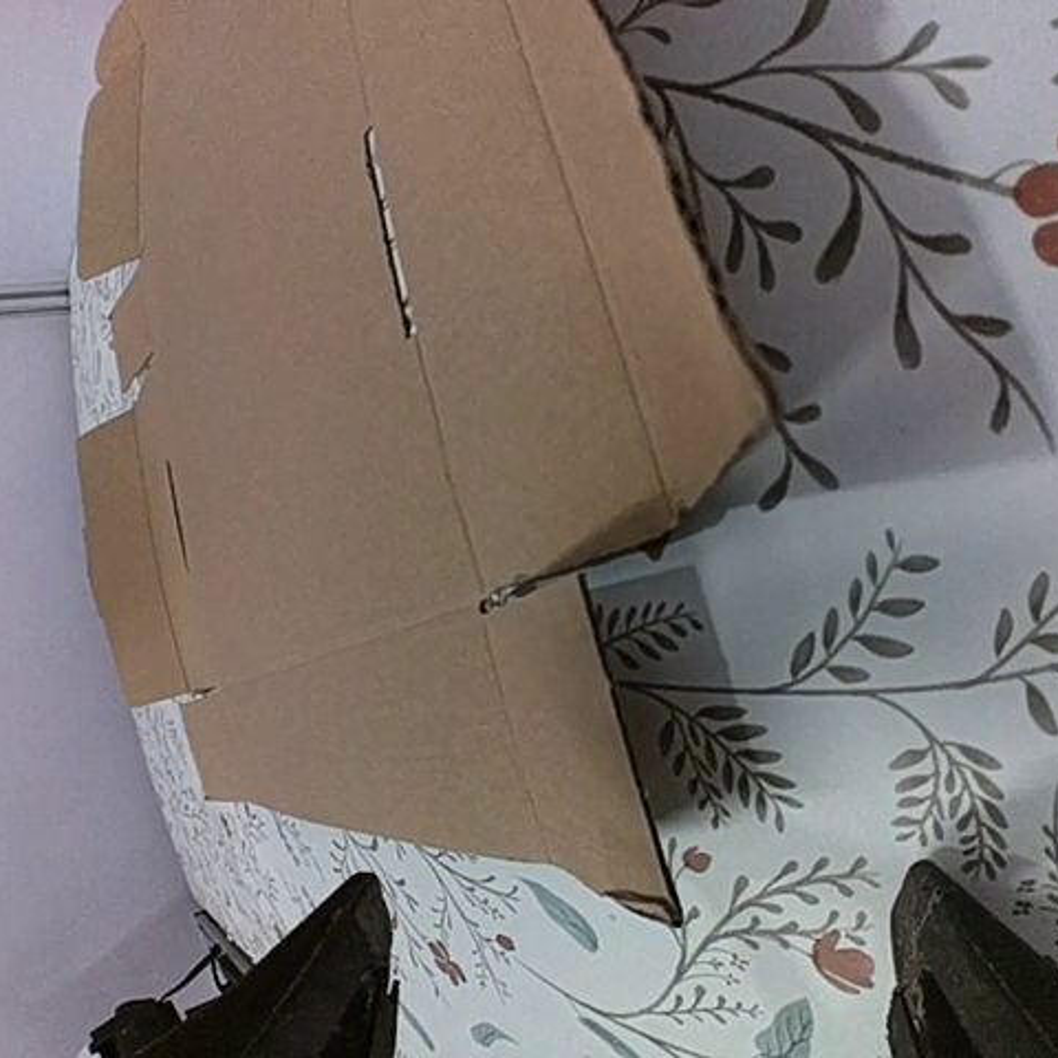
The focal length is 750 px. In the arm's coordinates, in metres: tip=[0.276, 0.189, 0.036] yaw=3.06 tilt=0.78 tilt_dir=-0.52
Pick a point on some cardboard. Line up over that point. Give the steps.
Cardboard: at (424, 331)
Going straight down, the gripper lands at: (758, 829)
Error right in the picture ≈ -0.081 m
Error up in the picture ≈ 0.087 m
Picture right, in the arm's axes = (cos(yaw), sin(yaw)) = (cos(3.06), sin(3.06)) = (-0.997, 0.082)
Picture up, in the arm's axes = (-sin(yaw), cos(yaw)) = (-0.082, -0.997)
Move = error right * picture right + error up * picture up = -0.081 * (-0.997, 0.082) + 0.087 * (-0.082, -0.997) = (0.074, -0.093) m
Target = tip + move = (0.276, 0.189) + (0.074, -0.093) = (0.350, 0.096) m
Length of the move = sqrt(0.074^2 + (-0.093)^2) = 0.119 m
Lined up before the move (within 0.02 m)? 0.119 >= 0.02, so no
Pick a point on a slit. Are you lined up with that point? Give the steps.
Slit: at (371, 137)
Going straight down, the gripper lands at: (758, 829)
Error right in the picture ≈ -0.106 m
Error up in the picture ≈ 0.141 m
Picture right, in the arm's axes = (cos(yaw), sin(yaw)) = (cos(3.06), sin(3.06)) = (-0.997, 0.082)
Picture up, in the arm's axes = (-sin(yaw), cos(yaw)) = (-0.082, -0.997)
Move = error right * picture right + error up * picture up = -0.106 * (-0.997, 0.082) + 0.141 * (-0.082, -0.997) = (0.094, -0.149) m
Target = tip + move = (0.276, 0.189) + (0.094, -0.149) = (0.370, 0.040) m
Length of the move = sqrt(0.094^2 + (-0.149)^2) = 0.176 m
Lined up (within 0.02 m)? 0.176 >= 0.02, so no
